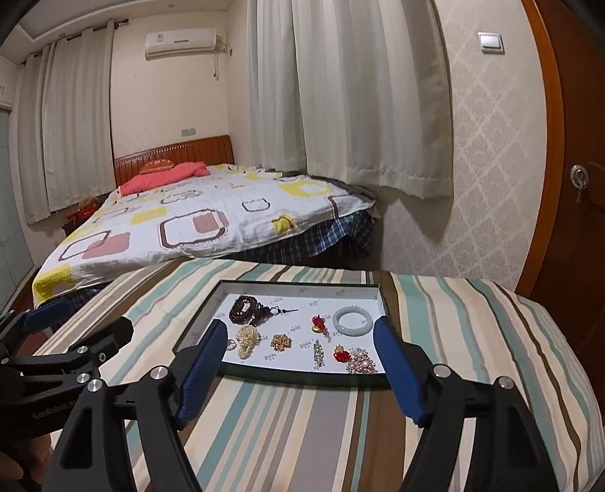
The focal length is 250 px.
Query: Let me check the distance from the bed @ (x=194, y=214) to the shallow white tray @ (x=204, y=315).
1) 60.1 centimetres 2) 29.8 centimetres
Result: 1)
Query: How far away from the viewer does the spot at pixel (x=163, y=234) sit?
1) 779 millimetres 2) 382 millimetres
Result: 1)
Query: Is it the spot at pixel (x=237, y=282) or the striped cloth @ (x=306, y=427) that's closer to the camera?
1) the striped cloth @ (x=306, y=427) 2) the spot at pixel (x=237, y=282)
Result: 1)
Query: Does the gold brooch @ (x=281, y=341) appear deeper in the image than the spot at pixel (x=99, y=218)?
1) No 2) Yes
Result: 1)
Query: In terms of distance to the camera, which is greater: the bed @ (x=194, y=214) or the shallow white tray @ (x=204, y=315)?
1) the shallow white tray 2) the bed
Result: 2)
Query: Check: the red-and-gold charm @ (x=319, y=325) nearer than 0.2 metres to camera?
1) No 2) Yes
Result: 1)
